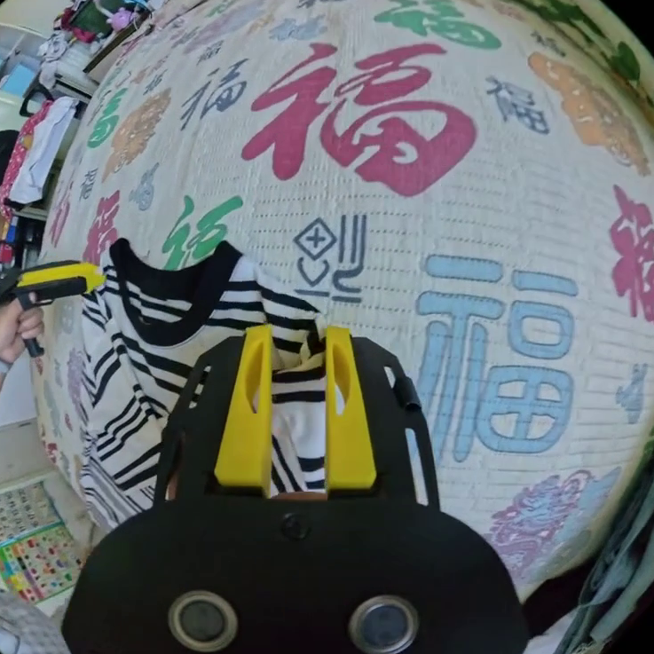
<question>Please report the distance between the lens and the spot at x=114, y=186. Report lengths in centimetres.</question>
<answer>About 24.1 cm</answer>
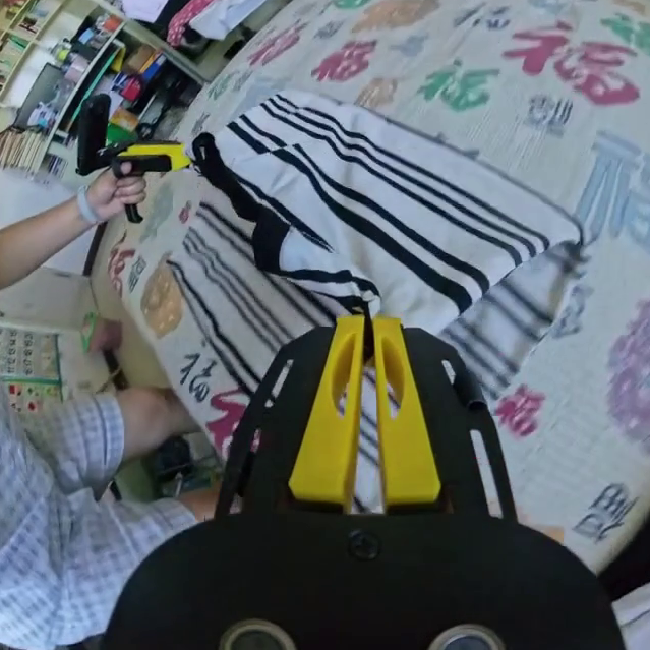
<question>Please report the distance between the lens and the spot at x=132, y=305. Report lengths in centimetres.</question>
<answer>About 58.0 cm</answer>
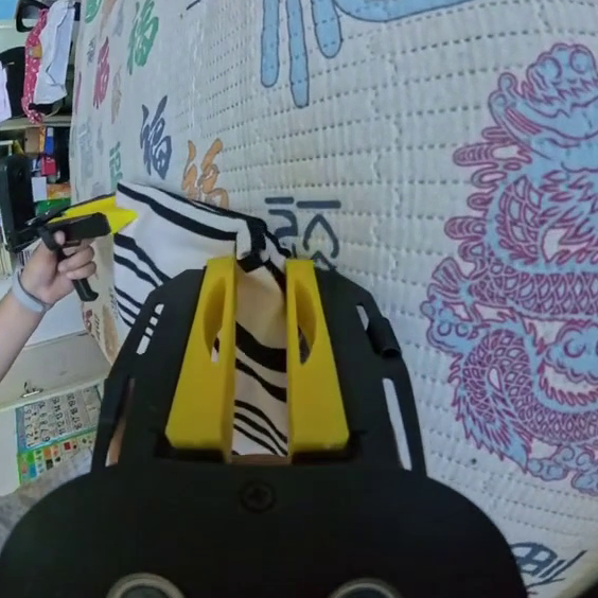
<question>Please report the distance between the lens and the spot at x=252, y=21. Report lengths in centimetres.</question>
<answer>About 11.6 cm</answer>
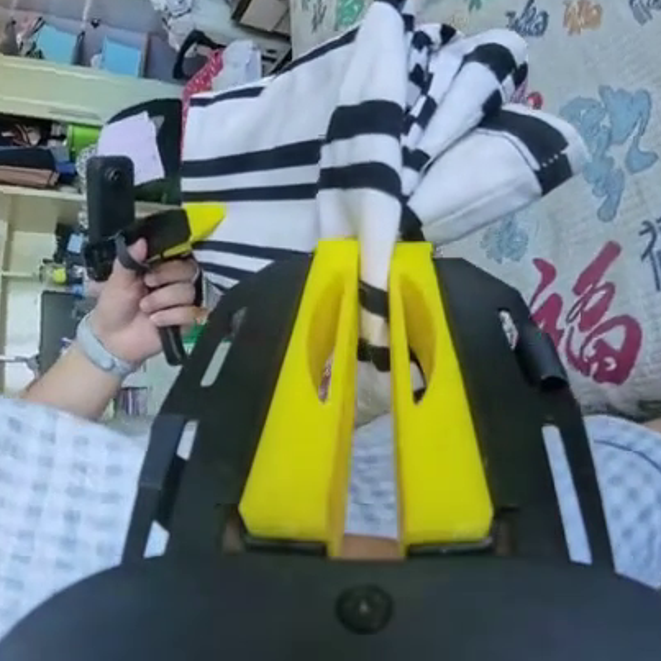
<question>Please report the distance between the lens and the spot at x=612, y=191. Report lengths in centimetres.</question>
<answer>About 43.5 cm</answer>
